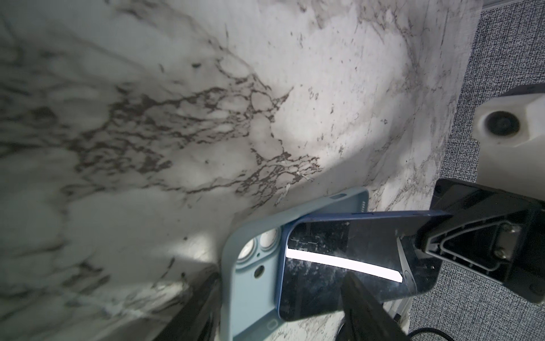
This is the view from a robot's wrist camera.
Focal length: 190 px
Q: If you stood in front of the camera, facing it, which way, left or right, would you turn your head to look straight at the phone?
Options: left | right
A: left
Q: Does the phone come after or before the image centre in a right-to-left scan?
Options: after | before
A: before
